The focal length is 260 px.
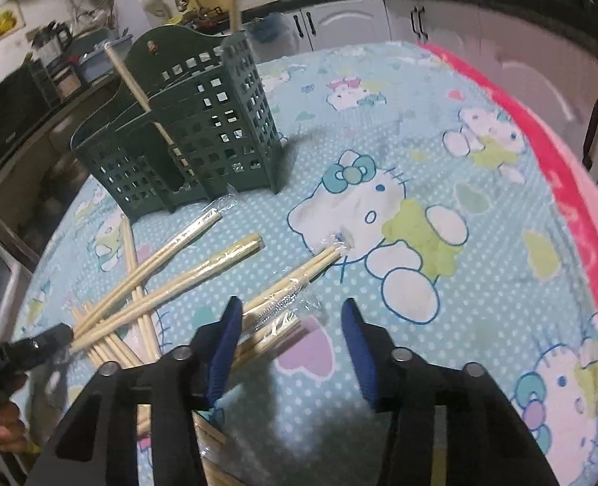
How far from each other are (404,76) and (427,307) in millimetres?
323

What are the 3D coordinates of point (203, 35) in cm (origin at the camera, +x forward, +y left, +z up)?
(15.2, 7.9, 17.4)

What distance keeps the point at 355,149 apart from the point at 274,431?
8.10 inches

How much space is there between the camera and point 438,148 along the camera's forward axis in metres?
0.180

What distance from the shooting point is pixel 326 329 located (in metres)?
0.124

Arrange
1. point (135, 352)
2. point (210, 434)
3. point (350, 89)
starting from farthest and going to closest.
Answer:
1. point (350, 89)
2. point (135, 352)
3. point (210, 434)

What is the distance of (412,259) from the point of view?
13.4cm

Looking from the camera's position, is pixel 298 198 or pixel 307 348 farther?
pixel 298 198

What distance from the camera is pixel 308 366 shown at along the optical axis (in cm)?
11.5

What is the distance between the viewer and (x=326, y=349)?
11.8cm

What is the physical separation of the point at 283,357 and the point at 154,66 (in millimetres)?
258

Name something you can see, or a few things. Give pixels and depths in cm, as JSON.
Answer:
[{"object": "light blue cartoon-cat cloth", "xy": [440, 166], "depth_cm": 16.8}, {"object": "dark green lattice holder", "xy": [194, 132], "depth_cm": 16.0}]

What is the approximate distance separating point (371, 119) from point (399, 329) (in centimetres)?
20.1

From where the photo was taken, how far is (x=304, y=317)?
13.1 centimetres

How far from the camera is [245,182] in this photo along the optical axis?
200 millimetres

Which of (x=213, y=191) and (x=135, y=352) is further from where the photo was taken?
(x=213, y=191)

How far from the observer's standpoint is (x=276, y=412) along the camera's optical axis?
0.339ft

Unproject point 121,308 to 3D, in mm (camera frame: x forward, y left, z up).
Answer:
(165, 141, -53)
